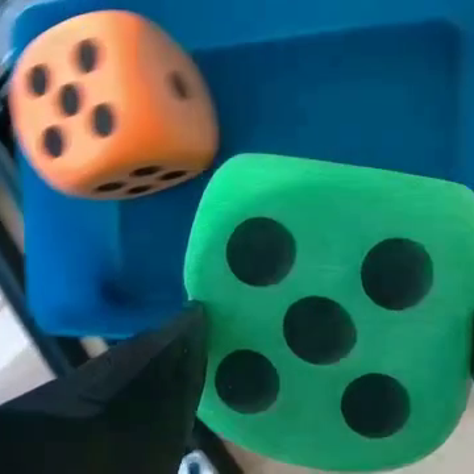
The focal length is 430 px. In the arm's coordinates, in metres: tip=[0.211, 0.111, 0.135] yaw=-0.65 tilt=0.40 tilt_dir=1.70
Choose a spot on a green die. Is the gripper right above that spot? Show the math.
Green die: at (340, 257)
Spot straight below the gripper: (340, 314)
Gap right in the picture ≈ 0.002 m
Gap up in the picture ≈ 0.015 m
Picture right, in the arm's axes = (cos(yaw), sin(yaw)) = (cos(-0.65), sin(-0.65)) = (0.796, -0.605)
Picture up, in the arm's axes = (-sin(yaw), cos(yaw)) = (0.605, 0.796)
Move = gap right × picture right + gap up × picture up = 0.002 × (0.796, -0.605) + 0.015 × (0.605, 0.796) = (0.011, 0.011) m
Goal = tip + move = (0.211, 0.111) + (0.011, 0.011) = (0.222, 0.122) m
Distance to move = √(0.011² + 0.011²) = 0.016 m
Lined up (within 0.02 m)? 0.016 < 0.02, so yes
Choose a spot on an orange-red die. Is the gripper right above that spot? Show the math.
Orange-red die: at (115, 116)
Spot straight below the gripper: (340, 314)
Gap right in the picture ≈ -0.123 m
Gap up in the picture ≈ 0.072 m
Picture right, in the arm's axes = (cos(yaw), sin(yaw)) = (cos(-0.65), sin(-0.65)) = (0.796, -0.605)
Picture up, in the arm's axes = (-sin(yaw), cos(yaw)) = (0.605, 0.796)
Move = gap right × picture right + gap up × picture up = -0.123 × (0.796, -0.605) + 0.072 × (0.605, 0.796) = (-0.054, 0.132) m
Goal = tip + move = (0.211, 0.111) + (-0.054, 0.132) = (0.157, 0.243) m
Distance to move = √((-0.054)² + 0.132²) = 0.143 m
Lined up (within 0.02 m)? 0.143 ≥ 0.02, so no
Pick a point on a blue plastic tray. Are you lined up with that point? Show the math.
Blue plastic tray: at (352, 79)
Spot straight below the gripper: (340, 314)
Gap right in the picture ≈ -0.024 m (measured parallel to the ground, though from here the point appears right of the landing spot)
Gap up in the picture ≈ 0.105 m
Picture right, in the arm's axes = (cos(yaw), sin(yaw)) = (cos(-0.65), sin(-0.65)) = (0.796, -0.605)
Picture up, in the arm's axes = (-sin(yaw), cos(yaw)) = (0.605, 0.796)
Move = gap right × picture right + gap up × picture up = -0.024 × (0.796, -0.605) + 0.105 × (0.605, 0.796) = (0.044, 0.098) m
Goal = tip + move = (0.211, 0.111) + (0.044, 0.098) = (0.255, 0.209) m
Distance to move = √(0.044² + 0.098²) = 0.107 m
Lined up (within 0.02 m)? 0.107 ≥ 0.02, so no
